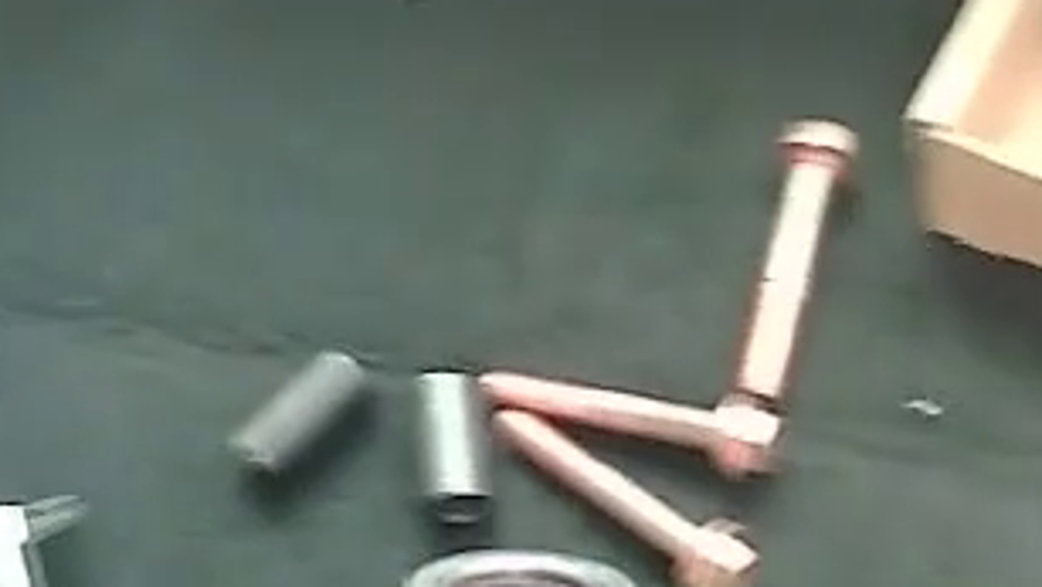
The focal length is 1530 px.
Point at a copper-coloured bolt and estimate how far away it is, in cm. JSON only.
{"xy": [738, 442], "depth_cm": 36.1}
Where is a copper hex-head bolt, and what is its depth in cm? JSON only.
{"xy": [717, 564], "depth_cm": 34.5}
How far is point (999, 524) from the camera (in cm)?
34.9
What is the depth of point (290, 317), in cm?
42.0
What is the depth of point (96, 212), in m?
0.454
